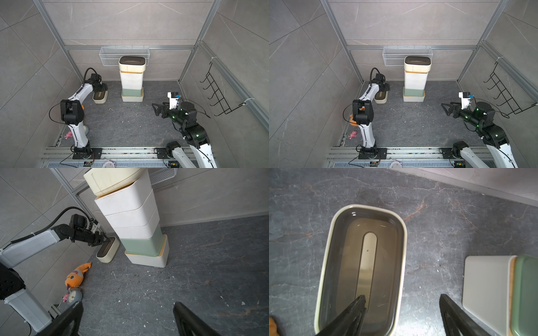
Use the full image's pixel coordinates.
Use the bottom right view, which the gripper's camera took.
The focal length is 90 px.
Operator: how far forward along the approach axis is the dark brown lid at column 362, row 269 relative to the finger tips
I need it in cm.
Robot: The dark brown lid at column 362, row 269 is 5.3 centimetres ahead.
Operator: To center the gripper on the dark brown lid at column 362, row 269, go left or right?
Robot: My answer: left.
